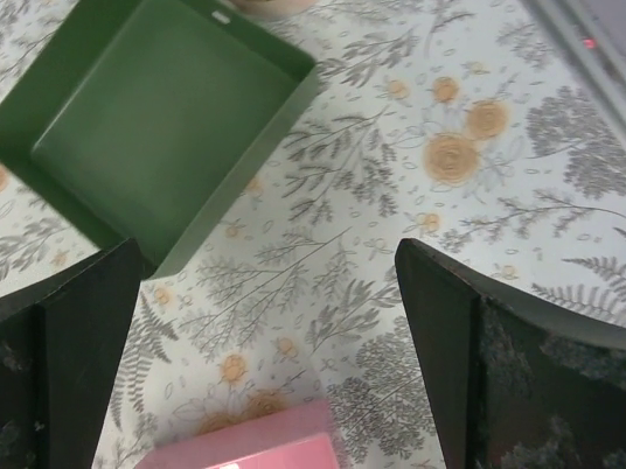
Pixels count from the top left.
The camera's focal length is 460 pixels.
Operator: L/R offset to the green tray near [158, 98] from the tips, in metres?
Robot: The arm's lateral step to align the jaws with the green tray near [158, 98] is 0.095 metres to the left.
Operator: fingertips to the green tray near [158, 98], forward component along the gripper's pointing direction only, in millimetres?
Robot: The remaining forward travel before the fingers are even with the green tray near [158, 98] is 237 millimetres.
